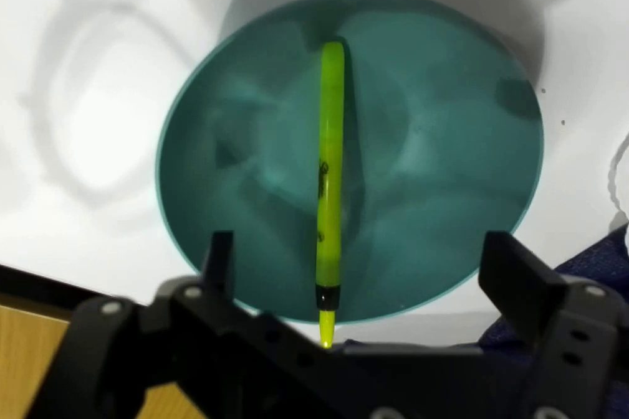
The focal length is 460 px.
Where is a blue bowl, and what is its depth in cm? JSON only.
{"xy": [445, 133], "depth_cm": 25.1}
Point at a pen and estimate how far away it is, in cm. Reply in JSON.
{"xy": [331, 84], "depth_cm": 22.4}
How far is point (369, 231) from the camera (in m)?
0.277
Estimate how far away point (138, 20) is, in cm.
21.9
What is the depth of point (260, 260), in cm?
25.1
